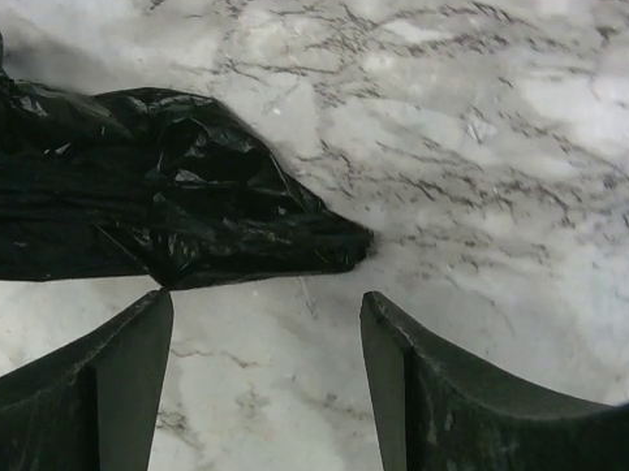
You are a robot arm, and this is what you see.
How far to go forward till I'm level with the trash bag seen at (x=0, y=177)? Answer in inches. 1.8
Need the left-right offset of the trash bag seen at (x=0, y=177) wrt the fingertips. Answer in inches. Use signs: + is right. -3.6
